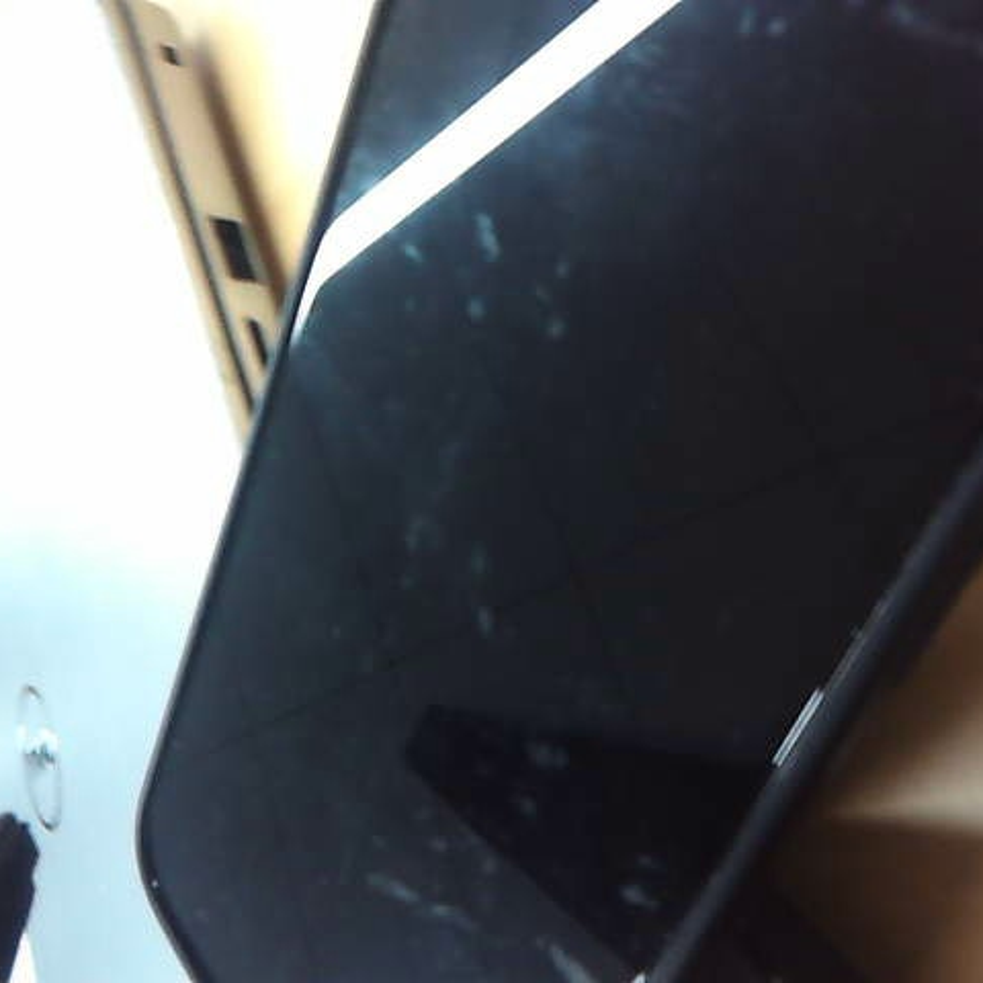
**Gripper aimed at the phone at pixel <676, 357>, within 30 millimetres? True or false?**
False.

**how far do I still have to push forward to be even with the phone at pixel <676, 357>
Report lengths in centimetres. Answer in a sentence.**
Depth-wise, along the approach, the phone at pixel <676, 357> lies in front of the fingers by 1.1 centimetres.

